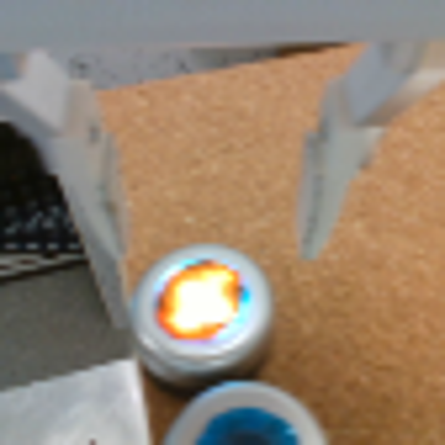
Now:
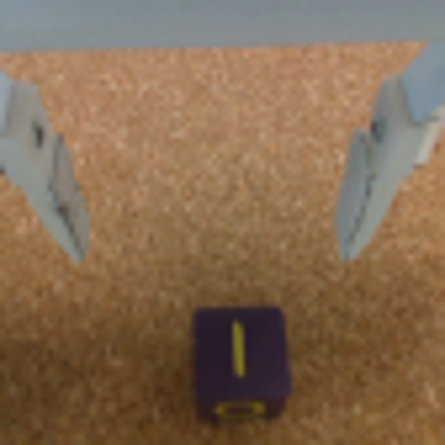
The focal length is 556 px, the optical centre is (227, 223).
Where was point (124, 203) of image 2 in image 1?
[391, 293]
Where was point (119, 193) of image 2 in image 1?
[381, 284]
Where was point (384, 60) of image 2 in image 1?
out of view
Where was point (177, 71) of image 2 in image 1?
[384, 163]
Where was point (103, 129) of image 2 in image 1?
[340, 225]
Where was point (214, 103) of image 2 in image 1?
[431, 189]
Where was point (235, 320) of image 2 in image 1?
out of view
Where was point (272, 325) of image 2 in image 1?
out of view
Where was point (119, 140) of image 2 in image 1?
[359, 233]
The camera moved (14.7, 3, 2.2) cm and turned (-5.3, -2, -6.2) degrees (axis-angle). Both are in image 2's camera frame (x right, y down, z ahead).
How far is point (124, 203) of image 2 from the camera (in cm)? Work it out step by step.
Same point in image 1: (391, 293)
Lens distortion: small
With the camera's turn undone = (391, 293) rotated by (5.3, 2, 6.2) degrees = (405, 260)
Disparity in x = 405 − 124 = 281 px
Pixels from centre = 405 − 227 = 178 px
Depth = (focal length × move right − pixels from centre × move ahead) ÷ disparity = (556 × 14.7 − 178 × 2.2) ÷ 281 = (8173.2 − 391.6) ÷ 281 = 7781.6 ÷ 281 = 27.7 cm
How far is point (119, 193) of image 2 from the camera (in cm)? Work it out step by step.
Same point in image 1: (381, 284)
Lens distortion: small
With the camera's turn undone = (381, 284) rotated by (5.3, 2, 6.2) degrees = (396, 250)
Disparity in x = 396 − 119 = 277 px
Pixels from centre = 396 − 227 = 169 px
Depth = (focal length × move right − pixels from centre × move ahead) ÷ disparity = (556 × 14.7 − 169 × 2.2) ÷ 277 = (8173.2 − 371.8) ÷ 277 = 7801.4 ÷ 277 = 28.2 cm
